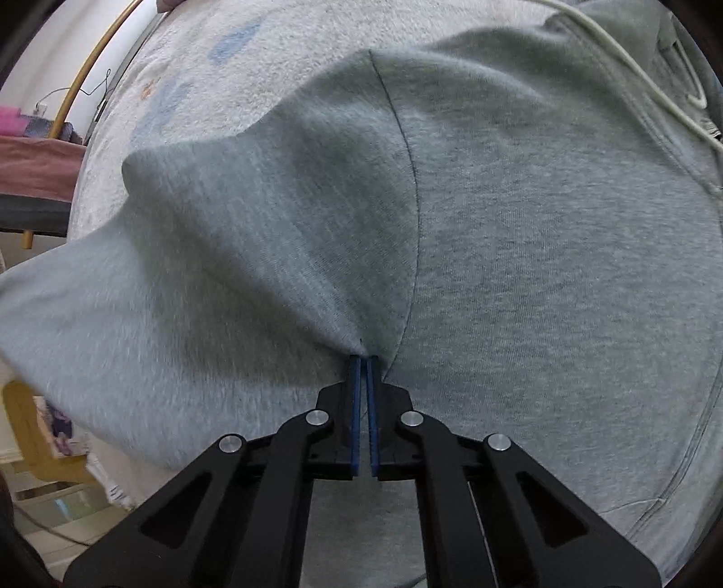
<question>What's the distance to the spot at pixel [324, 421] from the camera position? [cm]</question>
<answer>Close to 7 cm.</answer>
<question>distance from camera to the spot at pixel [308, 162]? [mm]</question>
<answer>It's 113 mm away.</answer>
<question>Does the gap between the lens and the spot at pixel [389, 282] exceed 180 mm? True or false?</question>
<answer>false</answer>
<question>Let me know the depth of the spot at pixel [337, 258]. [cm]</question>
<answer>11 cm from the camera.</answer>
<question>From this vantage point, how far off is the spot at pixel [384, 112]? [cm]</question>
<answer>Depth: 11 cm.</answer>
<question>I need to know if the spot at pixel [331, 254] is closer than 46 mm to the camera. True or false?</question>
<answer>false</answer>
